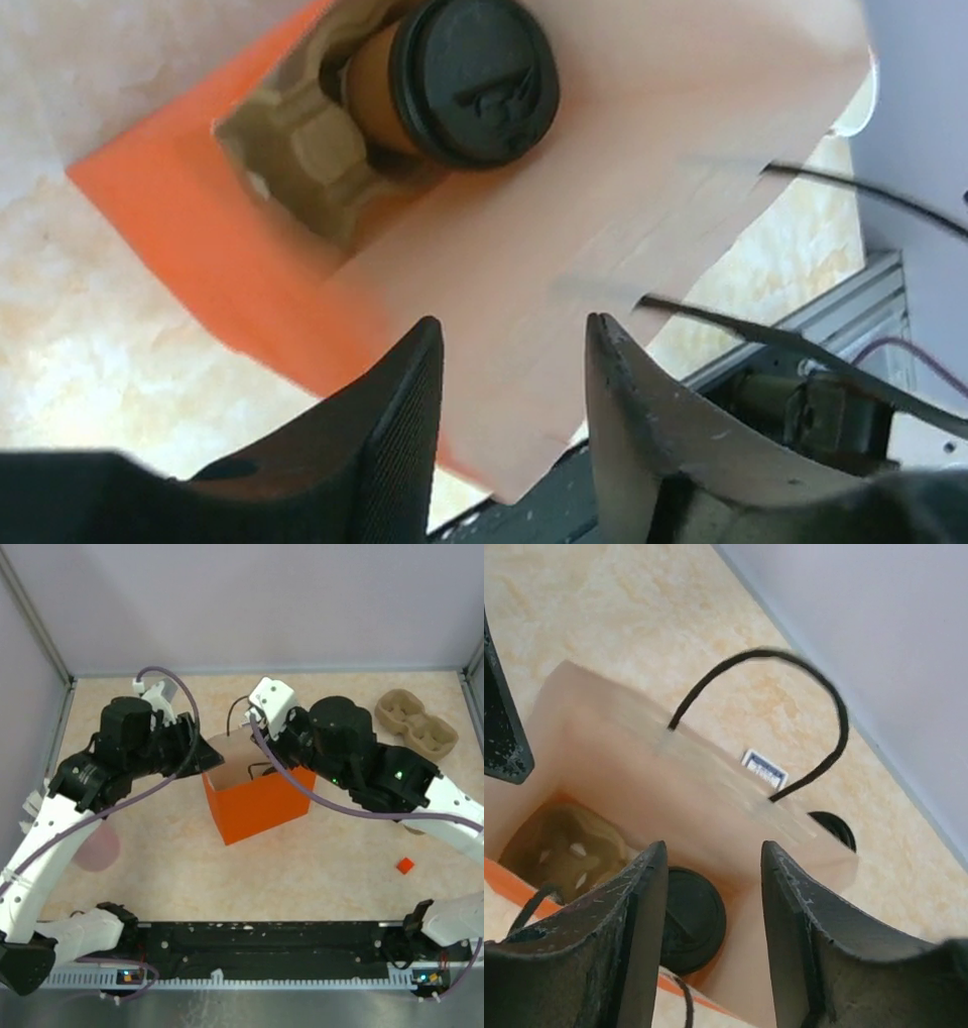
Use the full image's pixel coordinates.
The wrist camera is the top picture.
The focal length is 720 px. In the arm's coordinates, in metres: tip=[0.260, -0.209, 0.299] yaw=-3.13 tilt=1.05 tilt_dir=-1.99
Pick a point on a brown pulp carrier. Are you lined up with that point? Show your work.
Brown pulp carrier: at (299, 147)
Where the gripper would land if lowered straight down: (200, 290)
Error right in the picture ≈ 0.035 m
Error up in the picture ≈ 0.073 m
Picture right, in the arm's axes = (cos(yaw), sin(yaw)) = (cos(-3.13), sin(-3.13)) = (-1.000, -0.012)
Picture up, in the arm's axes = (-sin(yaw), cos(yaw)) = (0.012, -1.000)
Move = error right × picture right + error up × picture up = 0.035 × (-1.000, -0.012) + 0.073 × (0.012, -1.000) = (-0.034, -0.073) m
New position = tip + move = (0.260, -0.209) + (-0.034, -0.073) = (0.226, -0.282) m
Length of the move = √((-0.034)² + (-0.073)²) = 0.081 m
Lined up (within 0.02 m)? 0.081 ≥ 0.02, so no
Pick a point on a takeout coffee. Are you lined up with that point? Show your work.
Takeout coffee: at (471, 74)
Where the gripper would land if lowered straight down: (200, 290)
Error right in the picture ≈ 0.087 m
Error up in the picture ≈ 0.101 m
Picture right, in the arm's axes = (cos(yaw), sin(yaw)) = (cos(-3.13), sin(-3.13)) = (-1.000, -0.012)
Picture up, in the arm's axes = (-sin(yaw), cos(yaw)) = (0.012, -1.000)
Move = error right × picture right + error up × picture up = 0.087 × (-1.000, -0.012) + 0.101 × (0.012, -1.000) = (-0.086, -0.102) m
New position = tip + move = (0.260, -0.209) + (-0.086, -0.102) = (0.174, -0.311) m
Length of the move = √((-0.086)² + (-0.102)²) = 0.133 m
Lined up (within 0.02 m)? 0.133 ≥ 0.02, so no
